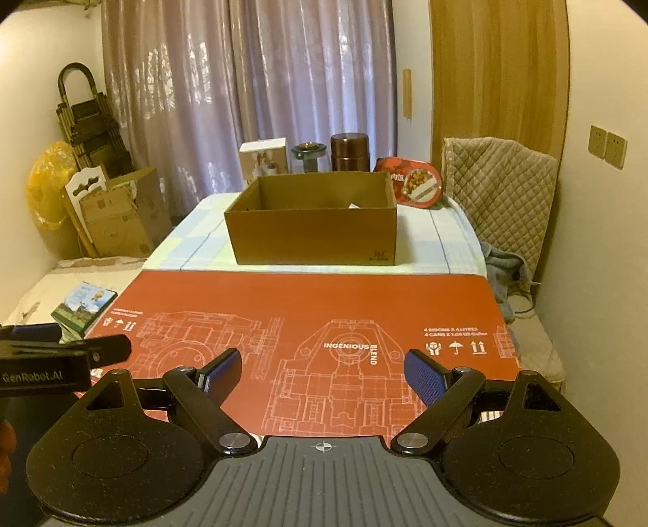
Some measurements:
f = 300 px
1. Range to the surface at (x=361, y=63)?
Around 130 cm.
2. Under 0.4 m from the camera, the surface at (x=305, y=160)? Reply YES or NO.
NO
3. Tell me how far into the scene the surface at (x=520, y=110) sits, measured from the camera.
About 68 cm from the camera.
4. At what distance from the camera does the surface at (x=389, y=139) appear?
The depth is 154 cm.
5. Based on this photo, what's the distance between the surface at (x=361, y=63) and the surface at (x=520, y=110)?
Straight line: 97 cm.
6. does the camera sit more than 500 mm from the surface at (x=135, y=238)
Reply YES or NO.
YES
